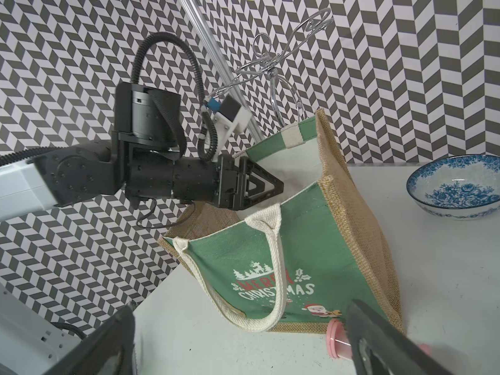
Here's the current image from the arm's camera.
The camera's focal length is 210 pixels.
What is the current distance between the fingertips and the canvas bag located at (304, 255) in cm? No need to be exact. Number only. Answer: 16
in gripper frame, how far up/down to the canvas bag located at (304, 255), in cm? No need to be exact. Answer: 7 down
